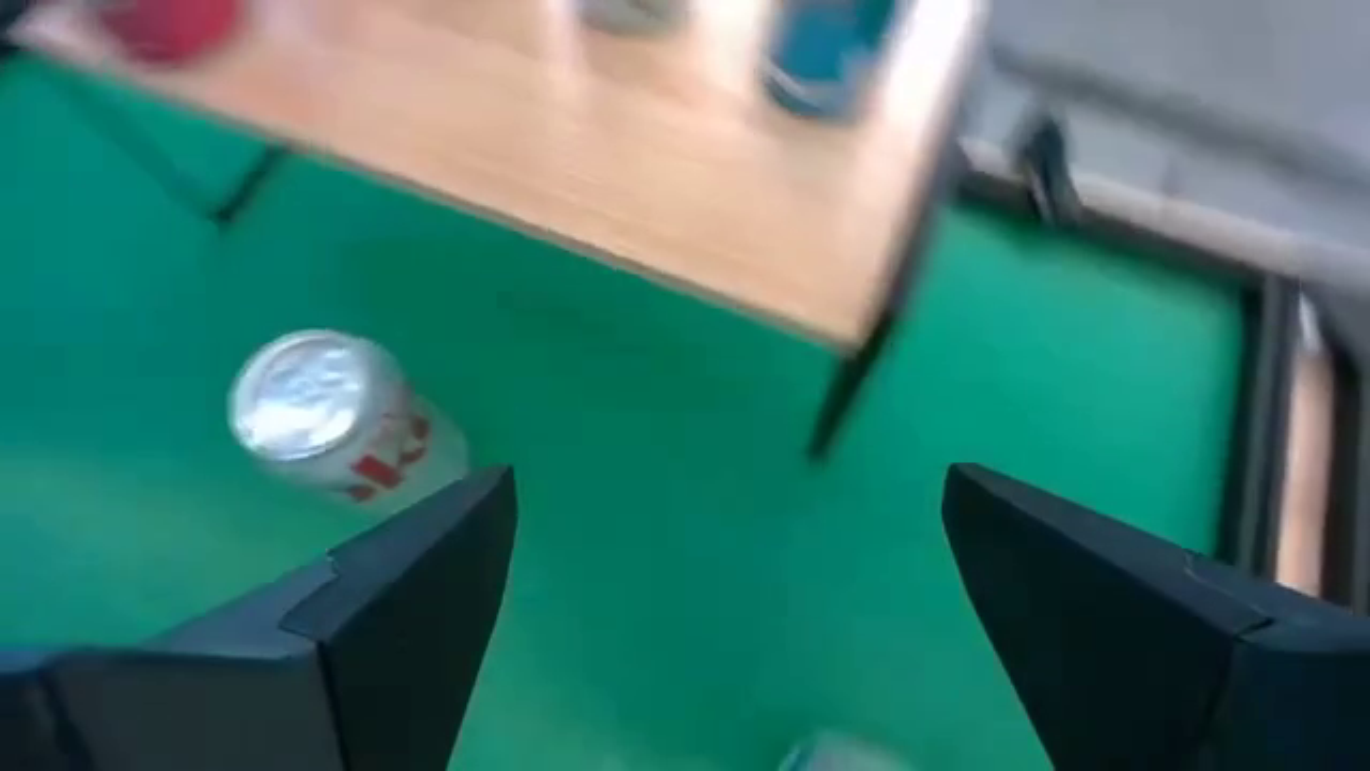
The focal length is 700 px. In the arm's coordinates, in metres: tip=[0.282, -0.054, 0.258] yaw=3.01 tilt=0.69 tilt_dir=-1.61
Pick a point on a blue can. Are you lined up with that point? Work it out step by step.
Blue can: at (810, 63)
Going straight down, the gripper lands at: (734, 586)
Offset right in the image ~ 0.032 m
Offset up in the image ~ 0.185 m
Image right, in the arm's axes = (cos(yaw), sin(yaw)) = (cos(3.01), sin(3.01)) = (-0.991, 0.131)
Image up, in the arm's axes = (-sin(yaw), cos(yaw)) = (-0.131, -0.991)
Move = offset right * image right + offset up * image up = 0.032 * (-0.991, 0.131) + 0.185 * (-0.131, -0.991) = (-0.056, -0.179) m
New position = tip + move = (0.282, -0.054) + (-0.056, -0.179) = (0.226, -0.233) m
Distance to move = sqrt((-0.056)**2 + (-0.179)**2) = 0.188 m
Lined up (within 0.02 m)? 0.188 >= 0.02, so no
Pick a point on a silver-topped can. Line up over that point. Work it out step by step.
Silver-topped can: at (335, 425)
Going straight down, the gripper lands at: (734, 586)
Offset right in the image ~ -0.152 m
Offset up in the image ~ 0.051 m
Image right, in the arm's axes = (cos(yaw), sin(yaw)) = (cos(3.01), sin(3.01)) = (-0.991, 0.131)
Image up, in the arm's axes = (-sin(yaw), cos(yaw)) = (-0.131, -0.991)
Move = offset right * image right + offset up * image up = -0.152 * (-0.991, 0.131) + 0.051 * (-0.131, -0.991) = (0.144, -0.070) m
New position = tip + move = (0.282, -0.054) + (0.144, -0.070) = (0.426, -0.124) m
Distance to move = sqrt(0.144**2 + (-0.070)**2) = 0.160 m
Lined up before moving (within 0.02 m)? 0.160 >= 0.02, so no
